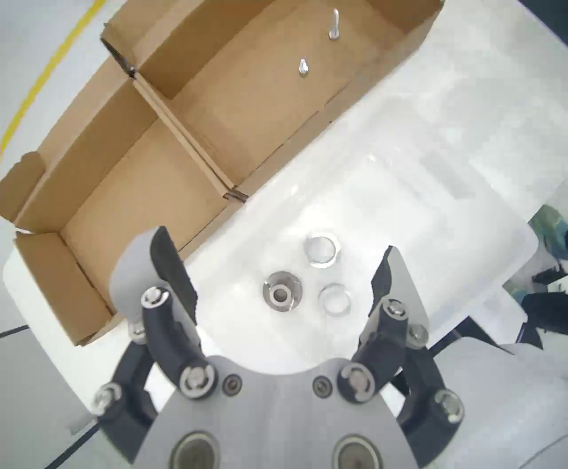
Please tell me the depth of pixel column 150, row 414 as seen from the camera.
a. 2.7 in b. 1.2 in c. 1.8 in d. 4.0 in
a
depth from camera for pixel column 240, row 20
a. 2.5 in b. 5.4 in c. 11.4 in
c
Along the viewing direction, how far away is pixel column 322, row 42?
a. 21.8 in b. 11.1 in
b
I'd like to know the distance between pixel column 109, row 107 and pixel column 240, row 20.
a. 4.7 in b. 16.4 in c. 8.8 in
c
